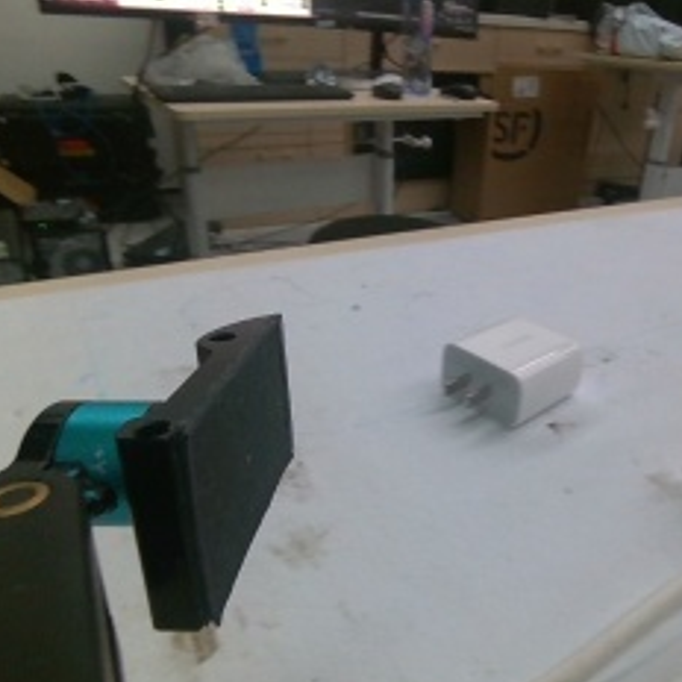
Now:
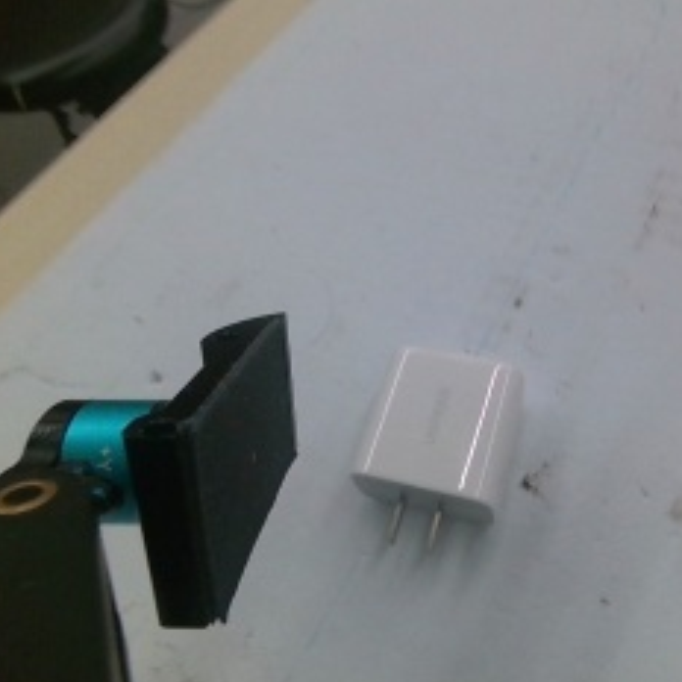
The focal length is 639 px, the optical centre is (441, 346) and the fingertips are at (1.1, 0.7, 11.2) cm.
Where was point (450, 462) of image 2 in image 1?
[512, 361]
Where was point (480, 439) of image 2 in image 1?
[537, 364]
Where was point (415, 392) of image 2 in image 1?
[509, 330]
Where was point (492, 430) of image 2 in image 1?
[546, 365]
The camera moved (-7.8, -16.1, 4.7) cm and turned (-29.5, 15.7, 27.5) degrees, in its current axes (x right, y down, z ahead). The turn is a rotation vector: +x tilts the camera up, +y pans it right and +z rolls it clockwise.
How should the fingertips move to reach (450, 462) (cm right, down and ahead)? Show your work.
Same point in image 1: (512, 361)
Lens distortion: small
With the camera's turn undone = (512, 361) rotated by (29.5, -15.7, -27.5) degrees = (247, 19)
Shift in y = 19 − 462 = -443 px
Pixels from centre = 19 − 346 = -327 px
Depth = (focal length × move down − pixels from centre × move ahead) / shift = (639 × (-16.1) − (-327) × 4.7) / (-443) = (-10287.9 − (-1536.9)) / (-443) = -8751 / (-443) = 19.8 cm
Right of the camera = (x − centre x) × depth / focal length = (450 − 441) × 19.8 / 639 = 0.3 cm
Down from the camera = (y − centre y) × depth / focal length = (462 − 346) × 19.8 / 639 = 3.6 cm
Offset = (right, down, depth) − fingertips = (0.3, 3.6, 19.8) − (1.1, 0.7, 11.2) = (-0.8, 2.9, 8.6) cm
Between the fingers? no
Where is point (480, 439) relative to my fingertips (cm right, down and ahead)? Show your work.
Same point in image 1: (537, 364)
Lens distortion: small
With the camera's turn undone = (537, 364) rotated by (29.5, -15.7, -27.5) degrees = (274, 10)
Shift in y = 10 − 439 = -429 px
Pixels from centre = 10 − 346 = -336 px
Depth = (focal length × move down − pixels from centre × move ahead) / shift = (639 × (-16.1) − (-336) × 4.7) / (-429) = (-10287.9 − (-1579.2)) / (-429) = -8708.7 / (-429) = 20.3 cm
Right of the camera = (x − centre x) × depth / focal length = (480 − 441) × 20.3 / 639 = 1.2 cm
Down from the camera = (y − centre y) × depth / focal length = (439 − 346) × 20.3 / 639 = 3.0 cm
Offset = (right, down, depth) − fingertips = (1.2, 3.0, 20.3) − (1.1, 0.7, 11.2) = (0.1, 2.3, 9.1) cm
Between the fingers? no
